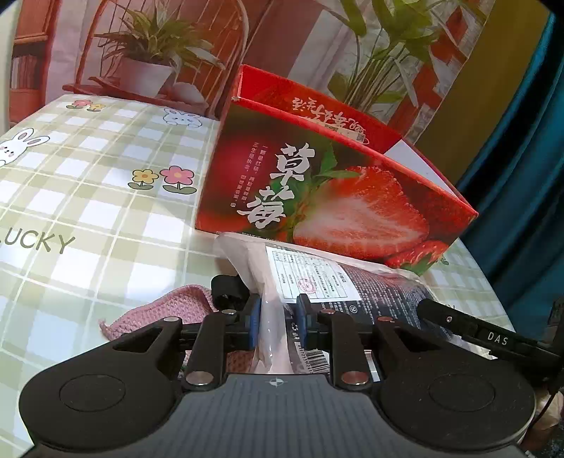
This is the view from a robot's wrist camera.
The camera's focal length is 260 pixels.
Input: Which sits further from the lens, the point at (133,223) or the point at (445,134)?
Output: The point at (445,134).
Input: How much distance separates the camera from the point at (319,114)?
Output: 385mm.
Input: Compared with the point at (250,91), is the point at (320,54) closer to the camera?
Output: Nope.
